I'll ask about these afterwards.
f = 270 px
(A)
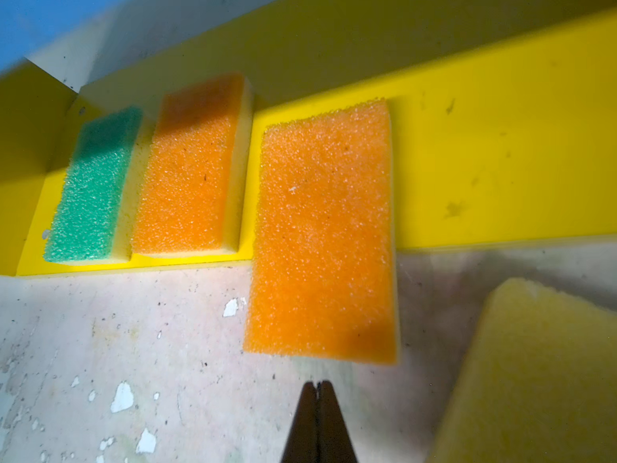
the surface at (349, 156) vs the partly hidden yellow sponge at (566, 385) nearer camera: the partly hidden yellow sponge at (566, 385)
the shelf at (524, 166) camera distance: 12 cm
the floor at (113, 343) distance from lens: 20 cm
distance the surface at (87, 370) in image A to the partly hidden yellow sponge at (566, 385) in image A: 29 cm
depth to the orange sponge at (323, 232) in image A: 12 cm
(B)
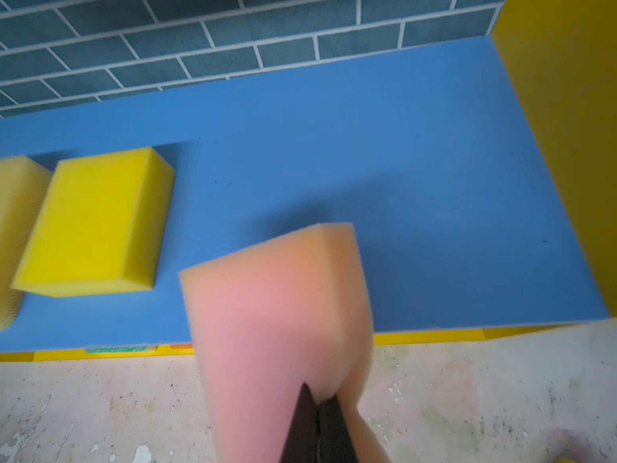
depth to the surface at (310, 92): 22 cm
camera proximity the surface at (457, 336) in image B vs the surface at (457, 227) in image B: the surface at (457, 227) in image B
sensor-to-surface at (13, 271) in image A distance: 26 cm
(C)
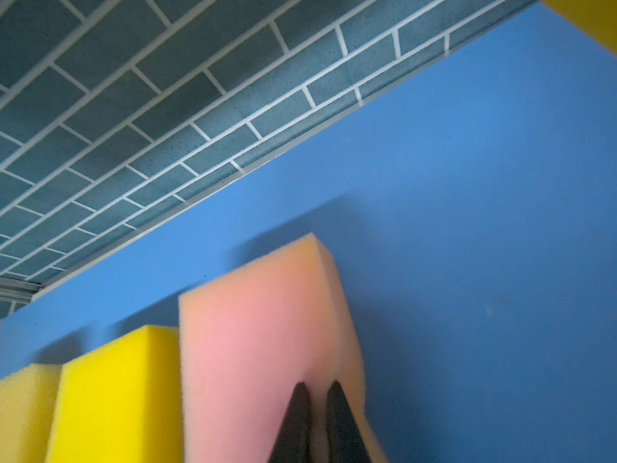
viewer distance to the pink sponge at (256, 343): 10 cm
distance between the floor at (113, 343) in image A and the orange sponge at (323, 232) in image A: 19 cm
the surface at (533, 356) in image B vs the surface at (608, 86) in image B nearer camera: the surface at (608, 86) in image B
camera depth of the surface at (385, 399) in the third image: 10 cm
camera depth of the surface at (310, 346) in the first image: 11 cm
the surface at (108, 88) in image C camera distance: 32 cm
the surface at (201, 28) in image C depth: 29 cm
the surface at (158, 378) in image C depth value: 13 cm
